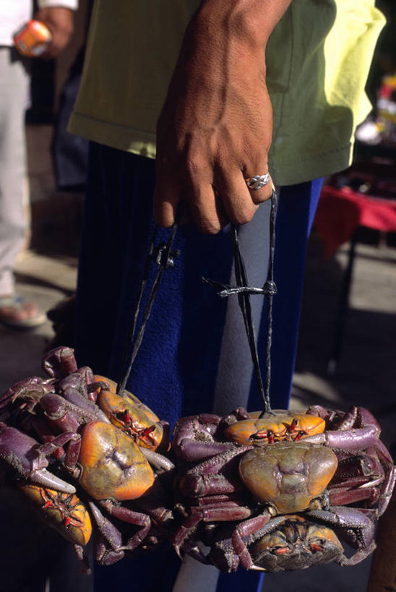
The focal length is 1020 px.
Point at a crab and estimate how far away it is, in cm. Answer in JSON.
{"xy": [299, 541], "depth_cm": 70.1}
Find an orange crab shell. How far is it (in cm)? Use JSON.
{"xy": [274, 427], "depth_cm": 73.2}
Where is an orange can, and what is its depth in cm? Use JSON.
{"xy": [32, 38], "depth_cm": 162.4}
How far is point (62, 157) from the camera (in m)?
1.766
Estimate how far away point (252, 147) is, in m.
0.691
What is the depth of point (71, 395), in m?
0.721
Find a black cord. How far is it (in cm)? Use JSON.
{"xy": [246, 303], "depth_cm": 74.3}
